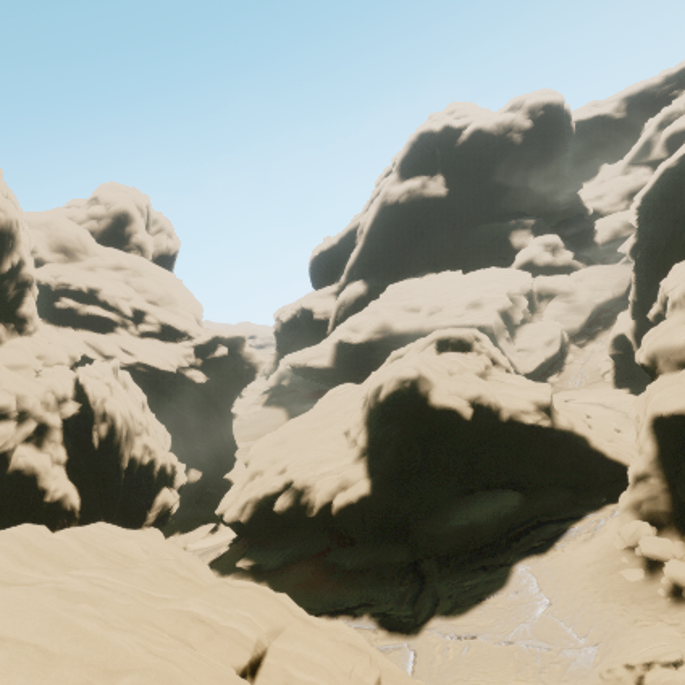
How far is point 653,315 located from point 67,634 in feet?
169

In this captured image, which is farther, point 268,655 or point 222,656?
point 268,655

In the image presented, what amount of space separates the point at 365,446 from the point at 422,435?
3766 mm

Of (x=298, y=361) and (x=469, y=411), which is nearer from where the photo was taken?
(x=469, y=411)

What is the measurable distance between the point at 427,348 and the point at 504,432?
888 cm

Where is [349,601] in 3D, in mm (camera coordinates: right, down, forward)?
(424, 14897, 27826)

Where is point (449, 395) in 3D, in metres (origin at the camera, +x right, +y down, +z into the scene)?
(6.43, 3.35, 31.08)

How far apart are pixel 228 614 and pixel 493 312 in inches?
2467

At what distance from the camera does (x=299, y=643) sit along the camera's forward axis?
37.5 ft

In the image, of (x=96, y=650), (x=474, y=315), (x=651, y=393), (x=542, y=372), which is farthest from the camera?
(x=474, y=315)

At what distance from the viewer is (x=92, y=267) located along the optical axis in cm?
7004

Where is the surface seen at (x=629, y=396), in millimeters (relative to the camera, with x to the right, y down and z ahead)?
(28166, 5672, 51376)

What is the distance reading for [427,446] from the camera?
32.1 meters

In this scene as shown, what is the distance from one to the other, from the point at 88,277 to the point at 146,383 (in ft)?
56.8

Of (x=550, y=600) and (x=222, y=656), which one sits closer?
(x=222, y=656)

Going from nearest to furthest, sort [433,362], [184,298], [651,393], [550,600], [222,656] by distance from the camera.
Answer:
[222,656] → [550,600] → [651,393] → [433,362] → [184,298]

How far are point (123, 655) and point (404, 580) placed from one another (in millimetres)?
24309

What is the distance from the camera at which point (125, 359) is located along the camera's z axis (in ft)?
188

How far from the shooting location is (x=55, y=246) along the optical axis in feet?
232

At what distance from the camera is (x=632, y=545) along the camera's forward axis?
23.8m

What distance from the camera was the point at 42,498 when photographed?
3231cm

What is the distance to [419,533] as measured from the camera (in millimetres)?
30050

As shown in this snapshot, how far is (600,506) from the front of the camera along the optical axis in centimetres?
3077
